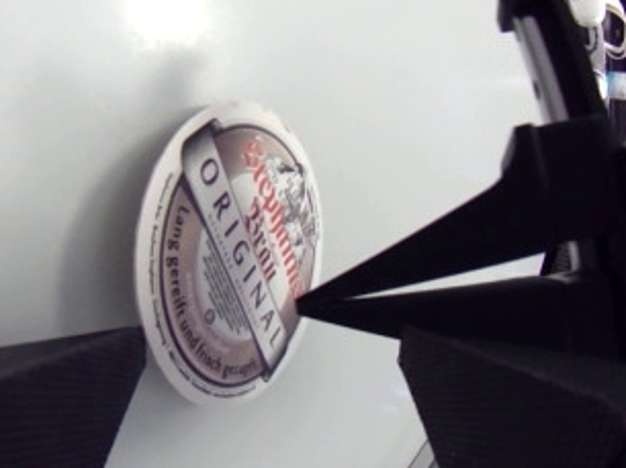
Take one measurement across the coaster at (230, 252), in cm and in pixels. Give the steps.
Actual size ≈ 9.2 cm
Edges: (228, 105), (228, 399)
Size in the image = 399 − 105 = 294 px
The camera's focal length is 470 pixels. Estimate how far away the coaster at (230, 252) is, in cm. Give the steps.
Depth = focal length × actual size / size in the image = 470 × 9.2 / 294 = 14.7 cm
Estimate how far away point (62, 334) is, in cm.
11.6
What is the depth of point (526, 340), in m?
0.095
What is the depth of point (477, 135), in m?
0.336
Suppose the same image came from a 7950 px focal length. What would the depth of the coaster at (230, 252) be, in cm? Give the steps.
Depth = focal length × actual size / size in the image = 7950 × 9.2 / 294 = 248.8 cm
